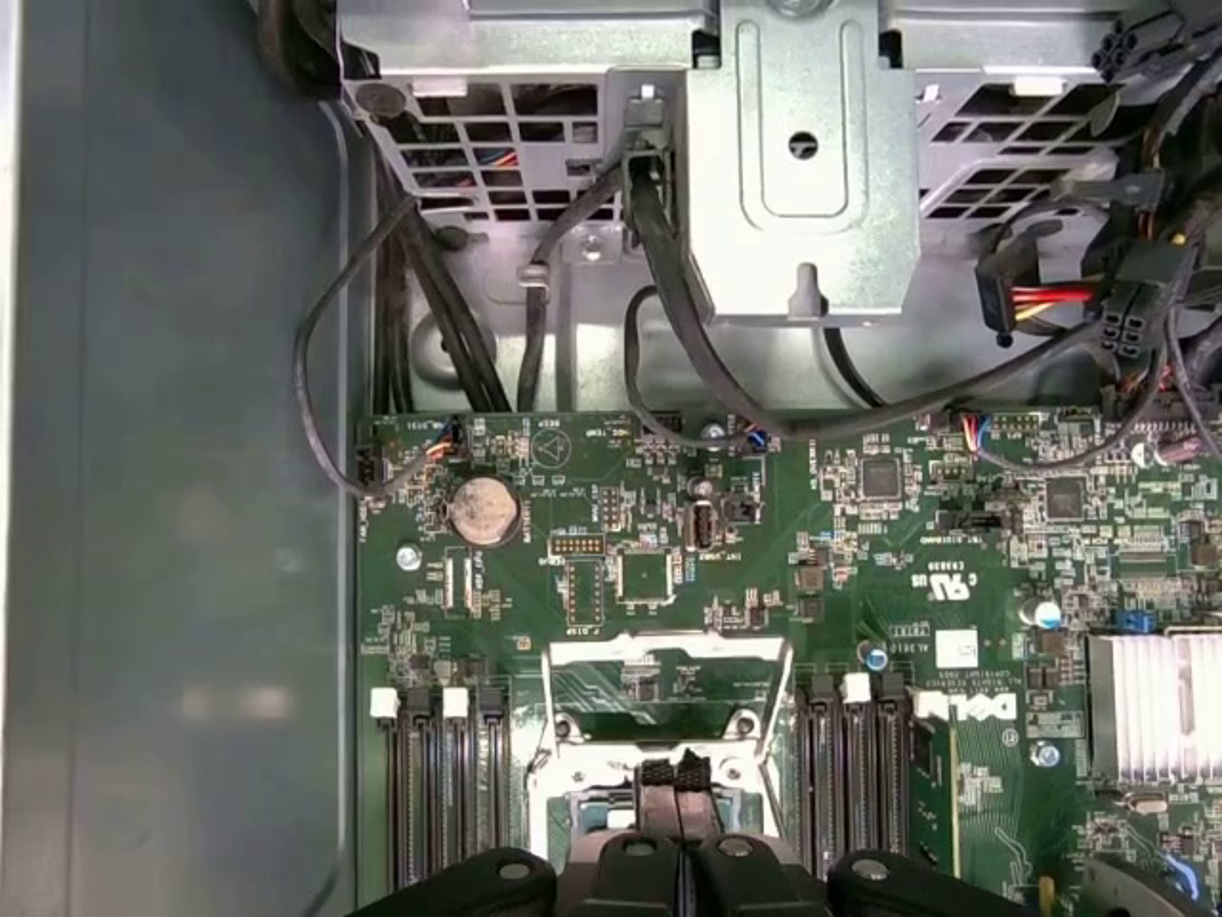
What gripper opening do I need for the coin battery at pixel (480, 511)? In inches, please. 0.8in
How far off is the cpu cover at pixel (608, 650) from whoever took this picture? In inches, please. 9.1in
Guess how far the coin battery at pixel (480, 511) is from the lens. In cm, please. 22.7cm
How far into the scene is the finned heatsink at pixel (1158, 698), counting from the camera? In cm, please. 22.1cm
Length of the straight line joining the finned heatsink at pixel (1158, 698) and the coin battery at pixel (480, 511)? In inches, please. 8.2in
